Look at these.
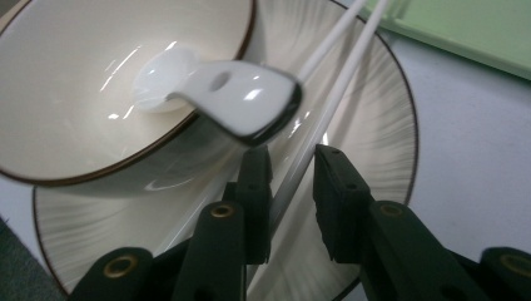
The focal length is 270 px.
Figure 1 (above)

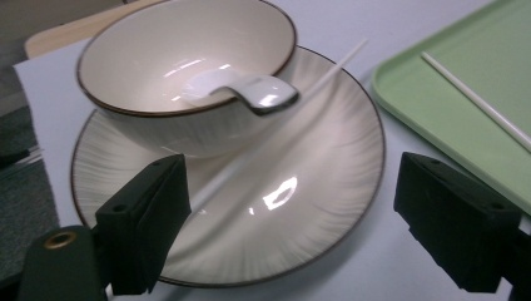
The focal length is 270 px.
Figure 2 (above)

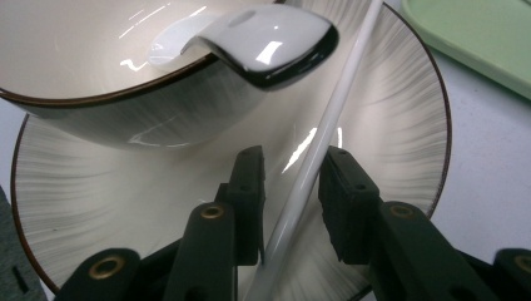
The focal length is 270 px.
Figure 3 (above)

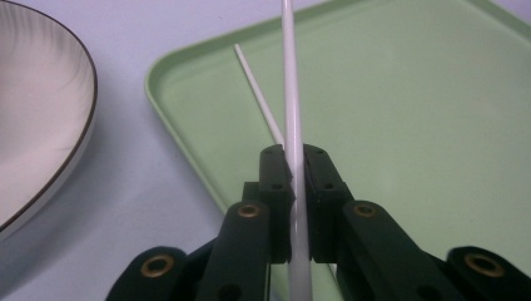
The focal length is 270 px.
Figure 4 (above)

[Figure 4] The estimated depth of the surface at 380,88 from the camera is 0.220 meters.
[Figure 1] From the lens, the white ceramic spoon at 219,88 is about 0.063 meters away.
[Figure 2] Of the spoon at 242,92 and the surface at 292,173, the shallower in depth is the spoon at 242,92.
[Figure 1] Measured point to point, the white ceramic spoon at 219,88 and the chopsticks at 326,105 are 0.092 meters apart.
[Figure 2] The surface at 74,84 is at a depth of 0.241 meters.
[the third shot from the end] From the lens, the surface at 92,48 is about 0.150 meters away.
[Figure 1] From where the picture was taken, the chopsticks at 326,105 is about 0.144 meters away.
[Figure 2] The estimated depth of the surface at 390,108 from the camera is 0.198 meters.
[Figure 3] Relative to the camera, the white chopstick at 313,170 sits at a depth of 0.093 meters.
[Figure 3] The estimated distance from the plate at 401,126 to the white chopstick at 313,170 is 0.052 meters.
